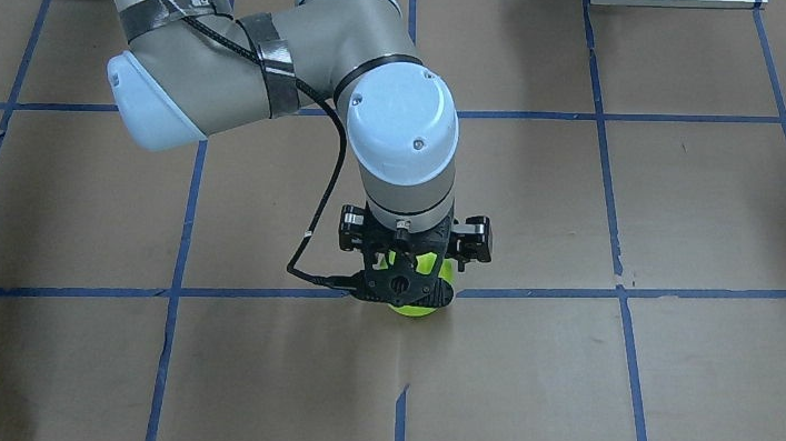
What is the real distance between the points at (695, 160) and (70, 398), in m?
0.74
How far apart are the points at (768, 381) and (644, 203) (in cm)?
23.8
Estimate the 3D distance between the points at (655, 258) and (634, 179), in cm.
10.4
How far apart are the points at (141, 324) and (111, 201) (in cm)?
16.1
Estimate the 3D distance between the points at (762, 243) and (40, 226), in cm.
82.5
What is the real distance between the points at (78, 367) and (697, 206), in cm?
70.7
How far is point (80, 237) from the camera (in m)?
0.87
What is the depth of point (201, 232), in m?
0.88
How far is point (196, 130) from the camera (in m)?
0.57
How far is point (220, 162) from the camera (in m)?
0.93
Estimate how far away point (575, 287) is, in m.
0.87
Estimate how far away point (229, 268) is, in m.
0.86
